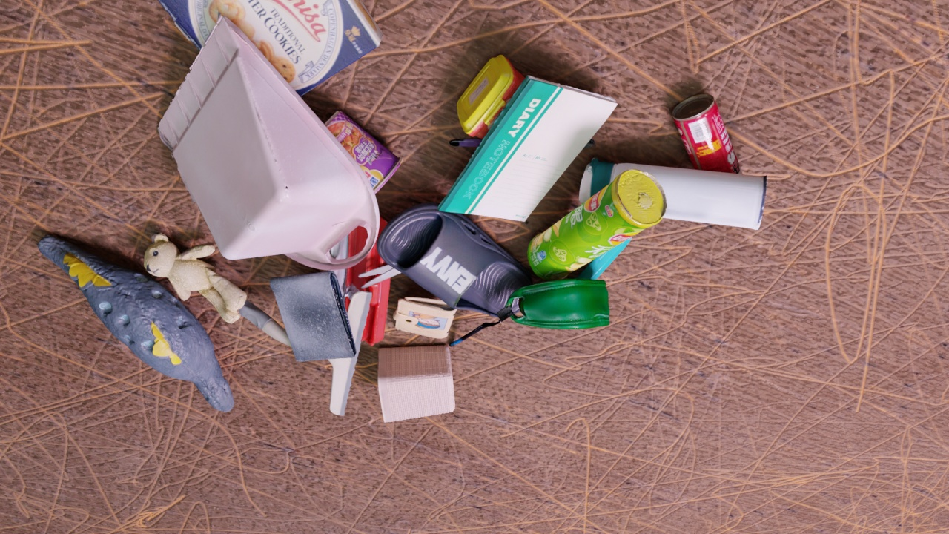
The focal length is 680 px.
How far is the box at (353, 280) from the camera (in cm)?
93.9
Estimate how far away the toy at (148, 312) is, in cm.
95.1
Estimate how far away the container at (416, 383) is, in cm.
105.1
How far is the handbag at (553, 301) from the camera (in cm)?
95.1
